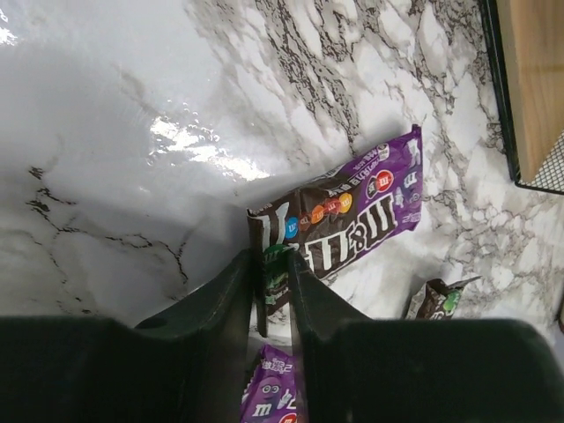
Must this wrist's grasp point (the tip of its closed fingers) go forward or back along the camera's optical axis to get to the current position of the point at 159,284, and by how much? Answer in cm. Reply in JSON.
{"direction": "back", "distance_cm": 1.8}

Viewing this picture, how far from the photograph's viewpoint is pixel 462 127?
0.234 meters

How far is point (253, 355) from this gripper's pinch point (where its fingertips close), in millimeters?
55

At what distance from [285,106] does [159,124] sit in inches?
2.11

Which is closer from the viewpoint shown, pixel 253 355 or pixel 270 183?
pixel 270 183

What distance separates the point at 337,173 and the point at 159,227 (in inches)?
3.28

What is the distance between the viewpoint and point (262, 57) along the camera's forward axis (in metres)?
0.132

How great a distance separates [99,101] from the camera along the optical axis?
10.3 centimetres

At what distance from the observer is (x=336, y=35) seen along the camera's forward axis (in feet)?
0.490

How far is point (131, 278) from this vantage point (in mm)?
124

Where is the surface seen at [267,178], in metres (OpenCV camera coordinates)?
(-0.007, -0.016, 0.148)

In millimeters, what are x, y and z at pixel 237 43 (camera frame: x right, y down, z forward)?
(-17, -62, 124)

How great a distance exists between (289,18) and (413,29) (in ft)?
0.267

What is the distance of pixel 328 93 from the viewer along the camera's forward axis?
156mm

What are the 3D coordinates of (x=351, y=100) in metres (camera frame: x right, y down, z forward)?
(0.032, -0.055, 0.165)

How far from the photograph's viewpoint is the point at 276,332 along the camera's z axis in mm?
178

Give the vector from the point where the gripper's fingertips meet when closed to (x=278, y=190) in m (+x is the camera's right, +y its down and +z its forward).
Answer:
(0.004, -0.030, 0.004)

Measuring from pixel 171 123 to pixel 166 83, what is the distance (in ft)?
0.043

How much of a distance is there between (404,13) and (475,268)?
0.781ft

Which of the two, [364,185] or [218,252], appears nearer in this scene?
[218,252]

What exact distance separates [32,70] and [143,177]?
0.041 m

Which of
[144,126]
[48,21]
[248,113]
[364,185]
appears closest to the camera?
[48,21]

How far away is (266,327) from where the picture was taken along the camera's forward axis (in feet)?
0.540

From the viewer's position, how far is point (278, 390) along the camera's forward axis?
0.556 ft

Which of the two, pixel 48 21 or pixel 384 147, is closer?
pixel 48 21

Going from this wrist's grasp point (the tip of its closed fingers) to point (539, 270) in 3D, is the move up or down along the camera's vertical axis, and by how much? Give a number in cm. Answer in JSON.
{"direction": "down", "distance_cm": 5.3}

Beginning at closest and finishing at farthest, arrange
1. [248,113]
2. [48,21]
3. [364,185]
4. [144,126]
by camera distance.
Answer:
[48,21] < [144,126] < [248,113] < [364,185]
